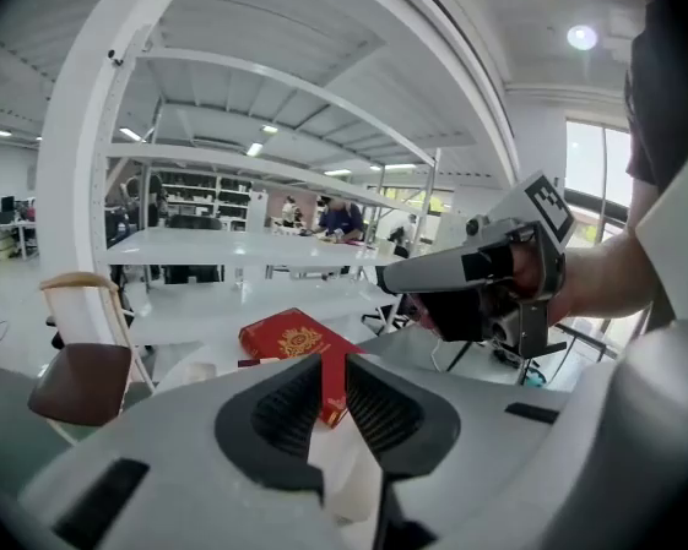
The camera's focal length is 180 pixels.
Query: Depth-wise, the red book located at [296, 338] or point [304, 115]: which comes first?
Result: the red book located at [296, 338]
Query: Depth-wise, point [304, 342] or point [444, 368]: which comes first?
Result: point [304, 342]
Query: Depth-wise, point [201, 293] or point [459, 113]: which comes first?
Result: point [201, 293]
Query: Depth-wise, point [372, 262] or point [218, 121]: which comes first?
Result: point [372, 262]
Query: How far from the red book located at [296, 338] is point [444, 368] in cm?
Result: 154.5 cm
